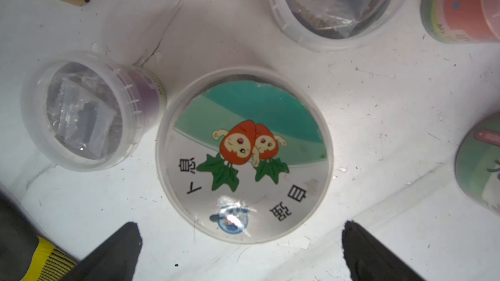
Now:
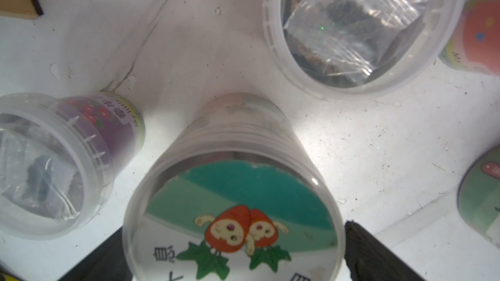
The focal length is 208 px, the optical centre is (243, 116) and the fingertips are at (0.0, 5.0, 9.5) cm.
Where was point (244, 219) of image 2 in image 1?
[251, 133]
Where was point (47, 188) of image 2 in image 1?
[91, 131]
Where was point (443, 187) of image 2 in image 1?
[440, 157]
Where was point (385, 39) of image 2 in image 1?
out of view
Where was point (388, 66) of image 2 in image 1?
[370, 22]
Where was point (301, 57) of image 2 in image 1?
[298, 14]
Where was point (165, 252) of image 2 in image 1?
[188, 164]
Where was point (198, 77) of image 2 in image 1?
[214, 52]
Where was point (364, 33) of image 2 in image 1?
out of view
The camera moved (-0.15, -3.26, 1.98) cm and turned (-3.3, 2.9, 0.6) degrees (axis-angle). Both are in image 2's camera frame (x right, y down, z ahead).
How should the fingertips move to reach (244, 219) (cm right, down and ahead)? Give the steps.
In image 1: (251, 133)
Lens distortion: small
With the camera's turn undone = (251, 133) rotated by (3.3, -2.9, -0.6) degrees = (241, 121)
Disparity in y = 121 - 219 = -98 px
Pixels from centre = 121 - 116 = 5 px
Depth = (focal length · move down - pixels from centre · move ahead) / disparity = (208 · (-3.26) - 5 · 1.98) / (-98) = (-678.08 - 9.9) / (-98) = -687.98 / (-98) = 7.0 cm
Right of the camera ≈ 0.0 cm
Down from the camera ≈ 3.2 cm
Offset = (right, down, depth) - fingertips = (0.0, 3.2, 7.0) - (0.0, 5.0, 9.5) = (0.0, -1.8, -2.5) cm
Between the fingers? no
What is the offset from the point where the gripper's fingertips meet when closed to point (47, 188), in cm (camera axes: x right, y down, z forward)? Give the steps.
In image 1: (91, 131)
Lens distortion: small
With the camera's turn undone = (91, 131) rotated by (3.3, -2.9, -0.6) degrees = (75, 121)
Disparity in y = 121 - 188 = -67 px
Pixels from centre = 121 - 116 = 5 px
Depth = (focal length · move down - pixels from centre · move ahead) / disparity = (208 · (-3.26) - 5 · 1.98) / (-67) = (-678.08 - 9.9) / (-67) = -687.98 / (-67) = 10.3 cm
Right of the camera ≈ -9.8 cm
Down from the camera ≈ 3.3 cm
Offset = (right, down, depth) - fingertips = (-9.8, 3.3, 10.3) - (0.0, 5.0, 9.5) = (-9.8, -1.7, 0.8) cm
Between the fingers? no
